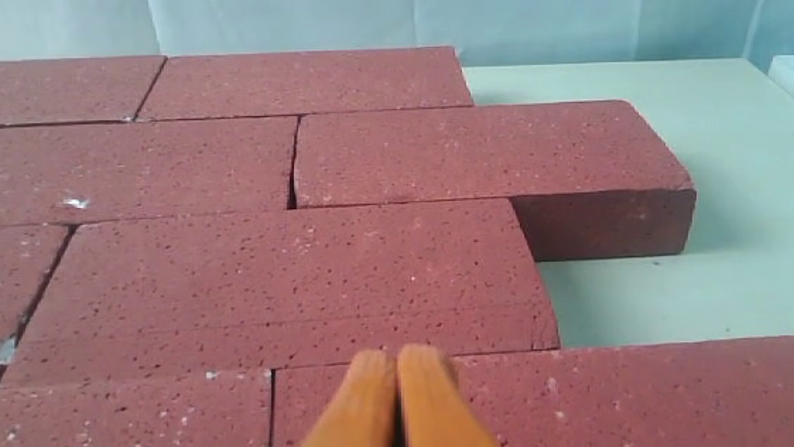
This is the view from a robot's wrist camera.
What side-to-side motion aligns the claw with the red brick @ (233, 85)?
Looks like 12.3 centimetres to the left.
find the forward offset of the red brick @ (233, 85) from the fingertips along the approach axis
42.6 centimetres.
